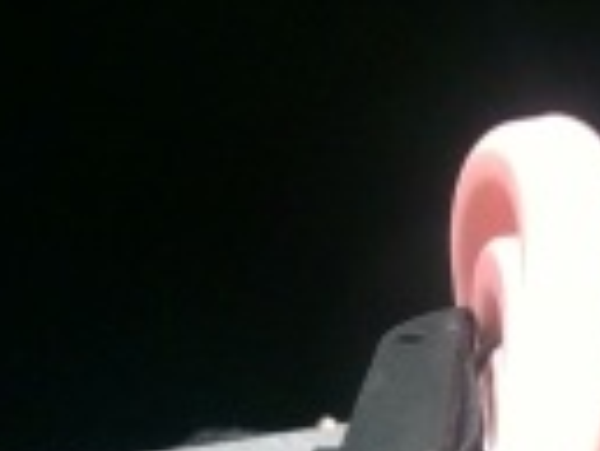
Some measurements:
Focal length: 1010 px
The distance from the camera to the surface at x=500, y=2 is 4.4 feet.
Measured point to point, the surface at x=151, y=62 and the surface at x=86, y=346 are 1.1 feet apart.
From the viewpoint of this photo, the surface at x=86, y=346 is 4.0 feet away.
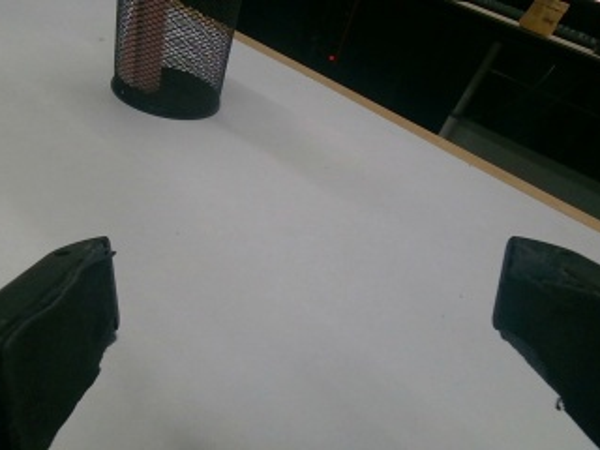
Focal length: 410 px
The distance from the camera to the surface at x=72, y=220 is 0.6 feet.
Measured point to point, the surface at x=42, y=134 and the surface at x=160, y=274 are 0.4 feet apart.
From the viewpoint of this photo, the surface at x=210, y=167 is 0.8 feet away.
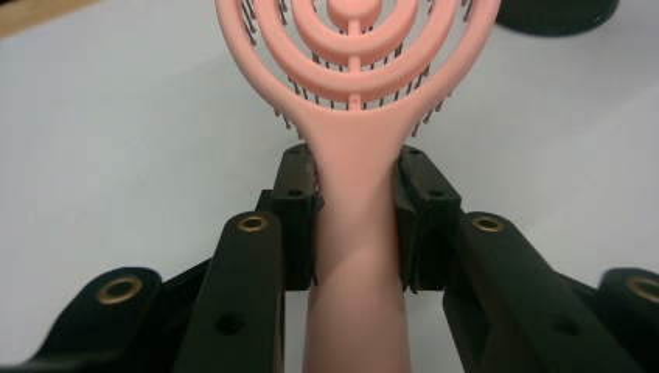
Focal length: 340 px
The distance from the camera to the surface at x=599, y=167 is 0.5 feet.
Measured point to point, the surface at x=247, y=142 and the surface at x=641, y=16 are 0.8 feet apart.
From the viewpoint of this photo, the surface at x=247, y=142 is 0.6 feet away.
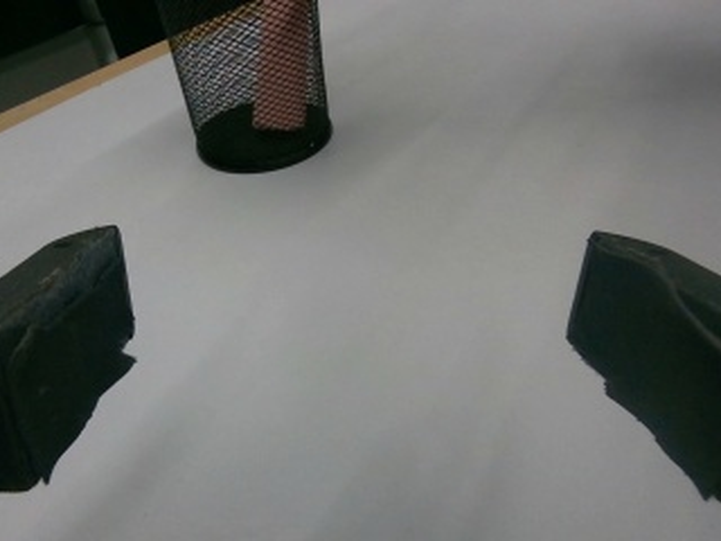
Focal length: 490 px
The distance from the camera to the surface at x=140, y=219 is 0.8 feet.
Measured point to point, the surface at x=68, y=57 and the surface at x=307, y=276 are 6.0 feet apart.
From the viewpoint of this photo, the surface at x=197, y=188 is 0.9 feet away.
